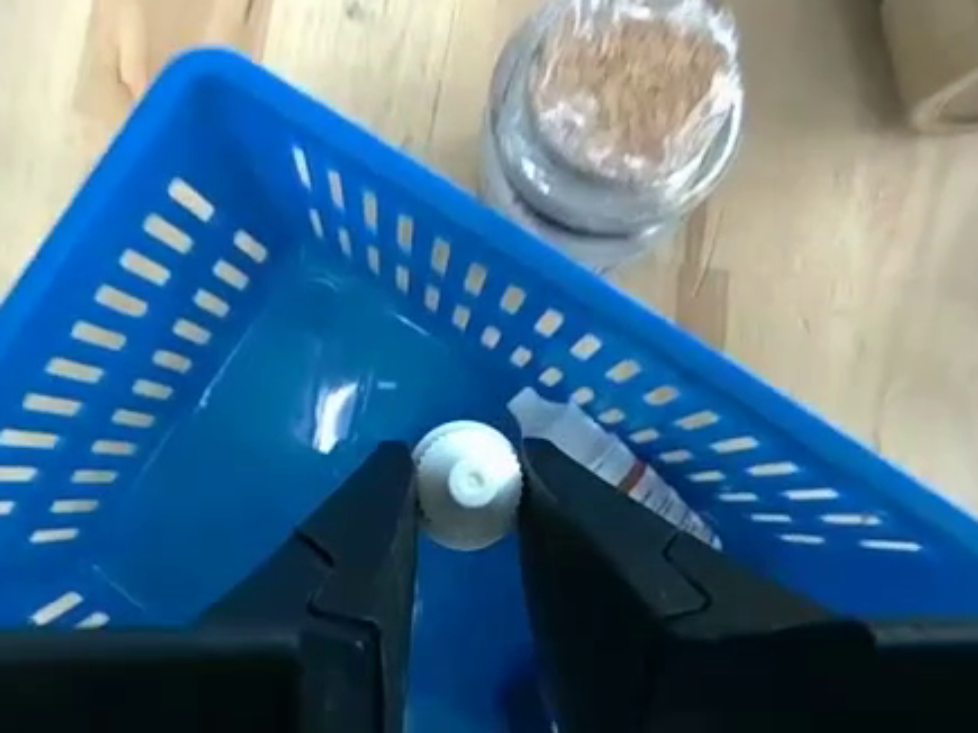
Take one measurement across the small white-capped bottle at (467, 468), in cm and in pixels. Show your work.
Physical span ≈ 1.7 cm
Edge pixels: (463, 422), (475, 550)
Span in the image = √((475 - 463)² + (550 - 422)²) = 129 px
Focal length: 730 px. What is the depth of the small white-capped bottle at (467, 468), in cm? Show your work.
Depth = focal length · physical span / span in the image = 730 · 1.7 / 129 = 9.6 cm
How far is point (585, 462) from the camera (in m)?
0.142
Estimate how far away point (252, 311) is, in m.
0.160
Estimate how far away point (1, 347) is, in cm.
10.7
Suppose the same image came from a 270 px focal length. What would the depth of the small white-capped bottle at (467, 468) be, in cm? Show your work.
Depth = focal length · physical span / span in the image = 270 · 1.7 / 129 = 3.6 cm
